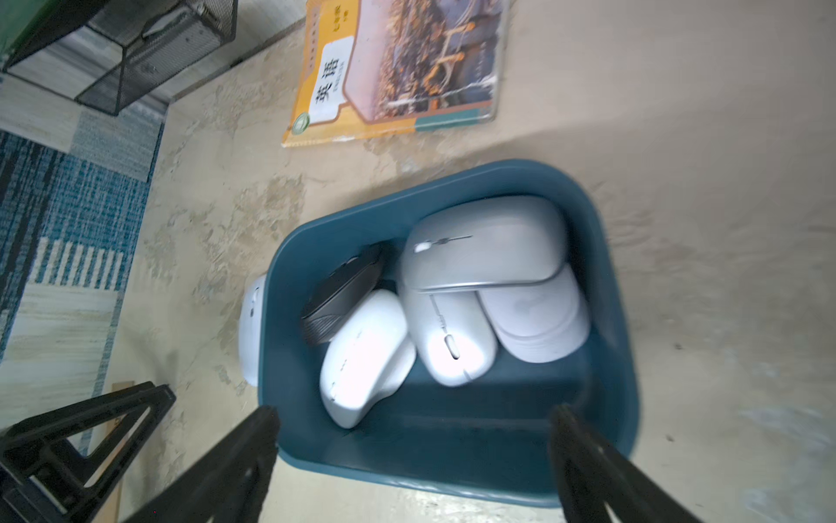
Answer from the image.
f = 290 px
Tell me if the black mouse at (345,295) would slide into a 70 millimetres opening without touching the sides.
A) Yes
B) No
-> A) Yes
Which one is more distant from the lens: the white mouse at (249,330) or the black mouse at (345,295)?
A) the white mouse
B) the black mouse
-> A) the white mouse
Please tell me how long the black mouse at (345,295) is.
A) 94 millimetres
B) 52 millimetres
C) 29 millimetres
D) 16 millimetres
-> A) 94 millimetres
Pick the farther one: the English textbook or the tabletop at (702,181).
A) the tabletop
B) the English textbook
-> B) the English textbook
